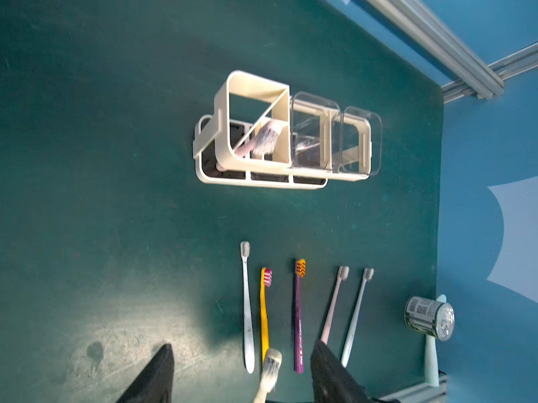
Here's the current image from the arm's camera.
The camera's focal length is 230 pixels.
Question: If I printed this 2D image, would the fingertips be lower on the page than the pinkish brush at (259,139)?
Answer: yep

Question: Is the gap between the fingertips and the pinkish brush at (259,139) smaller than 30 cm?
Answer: yep

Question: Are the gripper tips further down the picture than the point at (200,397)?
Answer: nope

